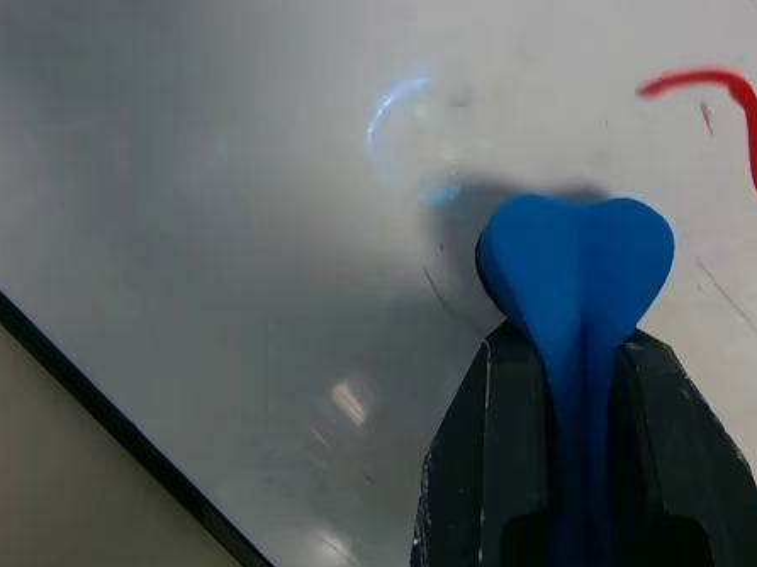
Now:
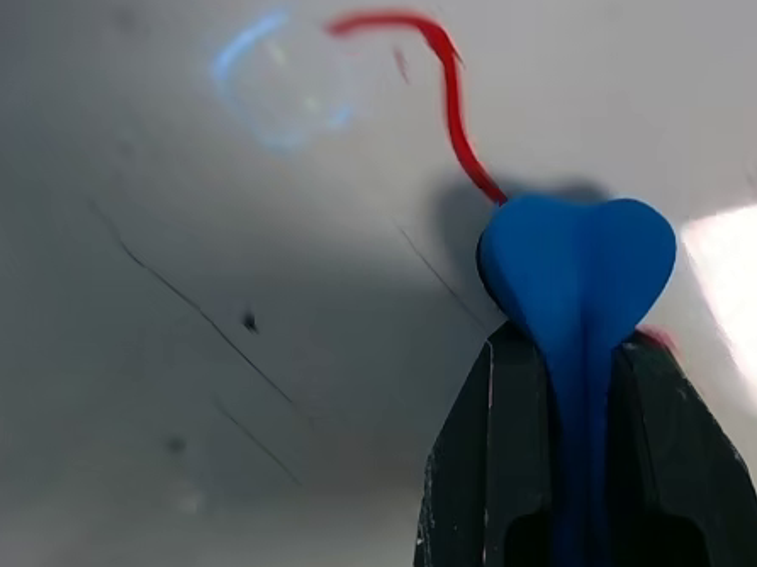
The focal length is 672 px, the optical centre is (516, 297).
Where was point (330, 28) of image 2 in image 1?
[646, 91]
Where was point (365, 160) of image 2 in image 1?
[681, 211]
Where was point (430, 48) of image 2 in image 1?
[734, 100]
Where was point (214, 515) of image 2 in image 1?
hidden
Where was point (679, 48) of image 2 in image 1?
out of view
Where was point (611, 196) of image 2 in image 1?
moved
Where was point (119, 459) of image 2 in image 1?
hidden
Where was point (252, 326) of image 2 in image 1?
hidden
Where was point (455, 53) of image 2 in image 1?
out of view
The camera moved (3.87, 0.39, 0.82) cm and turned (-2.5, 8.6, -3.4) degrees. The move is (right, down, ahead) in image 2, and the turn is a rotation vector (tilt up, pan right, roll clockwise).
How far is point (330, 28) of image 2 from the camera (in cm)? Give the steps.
Same point in image 1: (646, 91)
Lens distortion: small
Without the rotation = (646, 91) rotated by (2.5, -8.6, 3.4) degrees = (557, 68)
Disparity in x = 557 - 330 = 227 px
Pixels from centre = 557 - 516 = 41 px
Depth = (focal length × move right - pixels from centre × move ahead) / disparity = (672 × 3.87 - 41 × 0.82) / 227 = (2600.64 - 33.62) / 227 = 2567.02 / 227 = 11.3 cm
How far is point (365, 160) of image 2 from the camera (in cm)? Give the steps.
Same point in image 1: (681, 211)
Lens distortion: small
Without the rotation = (681, 211) rotated by (2.5, -8.6, 3.4) degrees = (583, 190)
Disparity in x = 583 - 365 = 218 px
Pixels from centre = 583 - 516 = 67 px
Depth = (focal length × move right - pixels from centre × move ahead) / disparity = (672 × 3.87 - 67 × 0.82) / 218 = (2600.64 - 54.94) / 218 = 2545.7 / 218 = 11.7 cm
